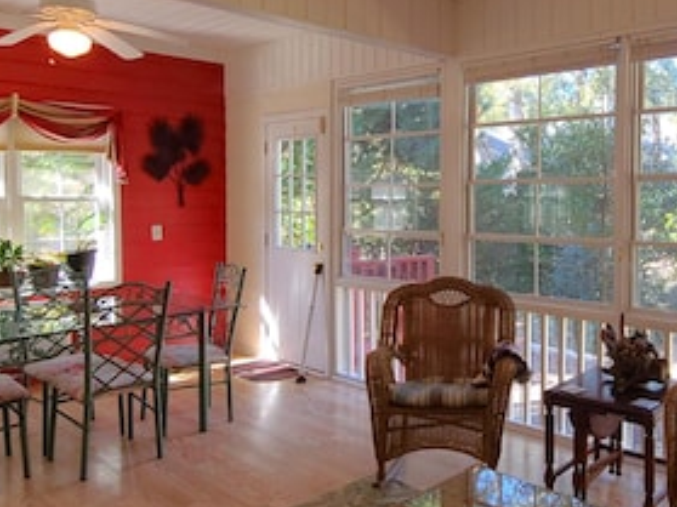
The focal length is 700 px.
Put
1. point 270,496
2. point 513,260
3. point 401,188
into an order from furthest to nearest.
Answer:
point 401,188, point 513,260, point 270,496

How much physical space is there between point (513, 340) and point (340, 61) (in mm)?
2657

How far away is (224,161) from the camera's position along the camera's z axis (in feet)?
21.3

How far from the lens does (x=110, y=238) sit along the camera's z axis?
593 cm

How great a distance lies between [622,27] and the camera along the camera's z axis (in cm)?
339

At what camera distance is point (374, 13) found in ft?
12.8

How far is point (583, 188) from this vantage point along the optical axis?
368 centimetres

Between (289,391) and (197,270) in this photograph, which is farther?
(197,270)

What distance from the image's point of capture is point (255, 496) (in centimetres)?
340

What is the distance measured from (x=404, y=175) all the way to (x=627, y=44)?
1.84 m

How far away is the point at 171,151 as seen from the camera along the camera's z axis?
20.2 ft

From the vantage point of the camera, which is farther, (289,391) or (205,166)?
(205,166)

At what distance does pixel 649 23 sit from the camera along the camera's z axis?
3.27 meters

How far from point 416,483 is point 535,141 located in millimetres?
1967

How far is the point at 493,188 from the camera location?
4.18m

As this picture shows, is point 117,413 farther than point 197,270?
No

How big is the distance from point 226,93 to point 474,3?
288cm

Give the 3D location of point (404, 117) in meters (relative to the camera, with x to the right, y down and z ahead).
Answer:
(0.47, -0.94, 4.82)

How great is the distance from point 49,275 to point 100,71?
181cm

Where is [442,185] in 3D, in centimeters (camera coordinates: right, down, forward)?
(68, -44, 446)

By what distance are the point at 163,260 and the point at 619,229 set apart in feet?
13.0

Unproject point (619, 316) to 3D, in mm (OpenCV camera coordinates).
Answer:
(1479, 335, 3520)

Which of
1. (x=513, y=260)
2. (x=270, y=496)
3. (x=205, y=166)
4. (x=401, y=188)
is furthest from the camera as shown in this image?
(x=205, y=166)
